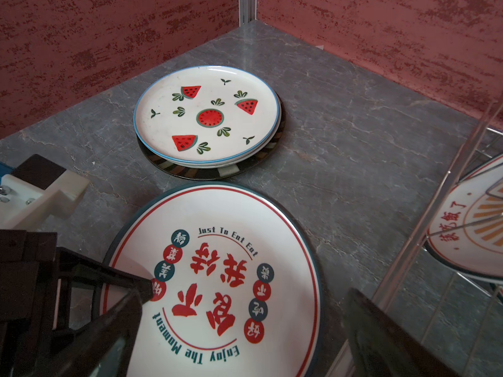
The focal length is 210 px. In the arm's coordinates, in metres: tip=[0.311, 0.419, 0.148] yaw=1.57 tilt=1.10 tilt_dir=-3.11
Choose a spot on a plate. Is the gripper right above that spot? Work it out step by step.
Plate: at (206, 114)
Spot straight below the gripper: (244, 327)
Gap right in the picture ≈ -0.050 m
Gap up in the picture ≈ 0.251 m
Picture right, in the arm's axes = (cos(yaw), sin(yaw)) = (cos(1.57), sin(1.57)) = (0.001, 1.000)
Picture up, in the arm's axes = (-sin(yaw), cos(yaw)) = (-1.000, 0.001)
Move = gap right * picture right + gap up * picture up = -0.050 * (0.001, 1.000) + 0.251 * (-1.000, 0.001) = (-0.251, -0.050) m
Target = tip + move = (0.311, 0.419) + (-0.251, -0.050) = (0.060, 0.369) m
Distance to move = sqrt((-0.251)^2 + (-0.050)^2) = 0.256 m
Lined up (within 0.02 m)? 0.256 >= 0.02, so no
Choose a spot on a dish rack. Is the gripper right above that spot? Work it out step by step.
Dish rack: at (489, 140)
Spot straight below the gripper: (244, 327)
Gap right in the picture ≈ 0.364 m
Gap up in the picture ≈ 0.212 m
Picture right, in the arm's axes = (cos(yaw), sin(yaw)) = (cos(1.57), sin(1.57)) = (0.001, 1.000)
Picture up, in the arm's axes = (-sin(yaw), cos(yaw)) = (-1.000, 0.001)
Move = gap right * picture right + gap up * picture up = 0.364 * (0.001, 1.000) + 0.212 * (-1.000, 0.001) = (-0.212, 0.364) m
Target = tip + move = (0.311, 0.419) + (-0.212, 0.364) = (0.099, 0.783) m
Distance to move = sqrt((-0.212)^2 + 0.364^2) = 0.421 m
Lined up (within 0.02 m)? 0.421 >= 0.02, so no
